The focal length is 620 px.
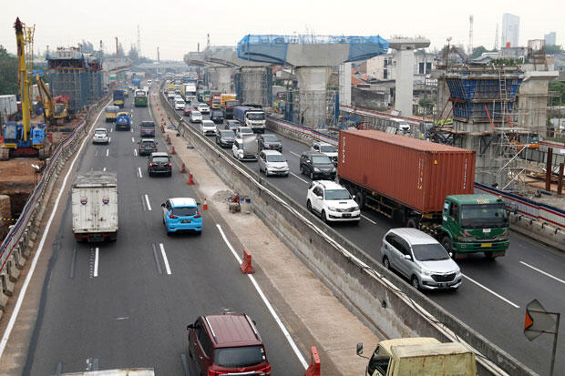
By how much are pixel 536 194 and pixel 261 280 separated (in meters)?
24.5

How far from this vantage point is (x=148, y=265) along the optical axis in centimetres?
2473

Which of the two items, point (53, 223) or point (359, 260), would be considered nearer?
point (359, 260)

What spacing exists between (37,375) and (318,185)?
60.4ft

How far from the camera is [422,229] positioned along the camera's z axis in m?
26.5

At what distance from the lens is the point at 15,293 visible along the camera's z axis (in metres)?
21.2

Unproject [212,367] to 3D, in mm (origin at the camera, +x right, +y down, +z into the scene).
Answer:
(-1517, 3907, 13508)

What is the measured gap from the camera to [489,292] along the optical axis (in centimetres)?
2116

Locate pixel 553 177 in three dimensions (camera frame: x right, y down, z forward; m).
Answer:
(19.78, -0.73, 45.28)

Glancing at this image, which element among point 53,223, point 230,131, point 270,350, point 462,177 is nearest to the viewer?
point 270,350

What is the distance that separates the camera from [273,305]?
20.4 meters

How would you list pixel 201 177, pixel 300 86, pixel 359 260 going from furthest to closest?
1. pixel 300 86
2. pixel 201 177
3. pixel 359 260

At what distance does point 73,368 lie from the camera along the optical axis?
15.5m

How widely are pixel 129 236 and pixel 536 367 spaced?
19.2 metres

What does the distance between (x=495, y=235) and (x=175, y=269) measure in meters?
12.4

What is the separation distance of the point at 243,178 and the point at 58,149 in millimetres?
20001

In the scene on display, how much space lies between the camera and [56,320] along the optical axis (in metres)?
18.9

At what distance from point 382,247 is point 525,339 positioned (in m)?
7.22

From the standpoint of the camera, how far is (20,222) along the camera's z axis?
26.4 m

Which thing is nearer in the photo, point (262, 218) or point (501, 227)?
point (501, 227)

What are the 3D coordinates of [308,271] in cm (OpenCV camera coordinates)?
(101, 327, 2417)

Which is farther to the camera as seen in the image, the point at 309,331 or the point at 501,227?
the point at 501,227

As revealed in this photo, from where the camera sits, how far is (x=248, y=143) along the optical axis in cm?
4988
